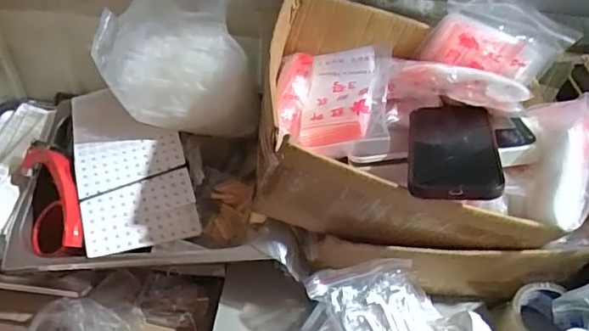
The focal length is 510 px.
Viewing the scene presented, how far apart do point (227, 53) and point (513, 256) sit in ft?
1.241

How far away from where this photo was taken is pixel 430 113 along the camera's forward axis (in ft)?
1.893

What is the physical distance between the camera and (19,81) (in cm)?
80.8

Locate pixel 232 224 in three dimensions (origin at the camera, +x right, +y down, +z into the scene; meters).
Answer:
(-0.073, 0.070, 0.612)

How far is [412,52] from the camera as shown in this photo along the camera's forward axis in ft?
2.157

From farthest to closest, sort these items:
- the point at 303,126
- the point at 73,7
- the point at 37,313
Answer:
the point at 73,7 → the point at 37,313 → the point at 303,126

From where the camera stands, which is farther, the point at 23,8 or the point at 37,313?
the point at 23,8

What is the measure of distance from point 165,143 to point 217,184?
0.275 feet

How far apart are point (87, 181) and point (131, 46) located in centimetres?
16.5

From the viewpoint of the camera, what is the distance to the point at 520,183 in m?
0.519

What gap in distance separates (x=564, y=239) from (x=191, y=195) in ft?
1.348

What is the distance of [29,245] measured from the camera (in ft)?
1.909

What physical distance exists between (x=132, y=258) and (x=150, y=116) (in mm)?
167

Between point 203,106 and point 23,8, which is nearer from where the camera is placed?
point 203,106

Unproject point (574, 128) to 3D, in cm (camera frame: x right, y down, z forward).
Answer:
(27.1, -3.6, 49.8)

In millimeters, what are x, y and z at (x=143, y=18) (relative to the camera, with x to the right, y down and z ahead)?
(-174, -170, 594)

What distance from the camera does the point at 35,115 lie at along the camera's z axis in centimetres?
76.6

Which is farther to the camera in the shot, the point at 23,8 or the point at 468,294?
the point at 23,8

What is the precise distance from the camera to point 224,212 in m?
0.617

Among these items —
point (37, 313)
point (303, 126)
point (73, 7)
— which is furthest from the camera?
point (73, 7)

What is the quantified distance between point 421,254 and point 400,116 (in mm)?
155

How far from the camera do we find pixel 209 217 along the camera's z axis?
61.0 centimetres

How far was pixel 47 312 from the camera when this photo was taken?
0.621 meters
